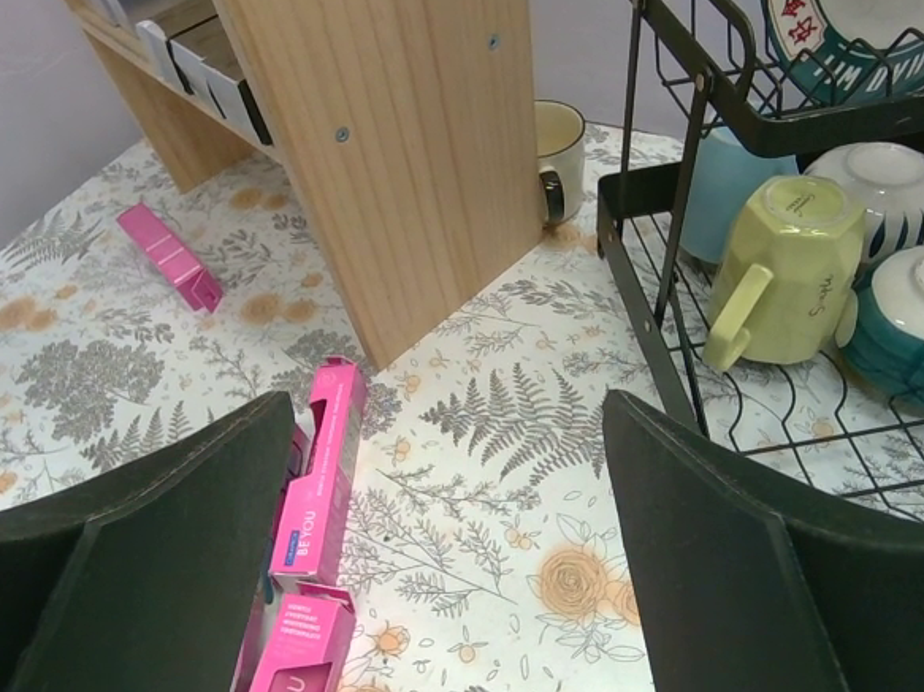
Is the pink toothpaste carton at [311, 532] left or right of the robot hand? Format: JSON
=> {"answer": "left"}
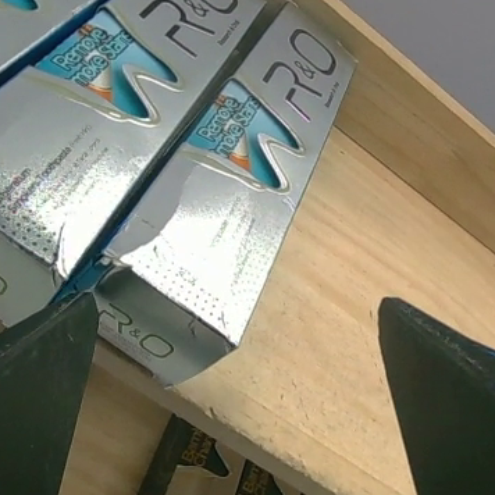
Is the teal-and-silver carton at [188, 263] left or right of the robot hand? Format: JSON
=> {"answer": "left"}
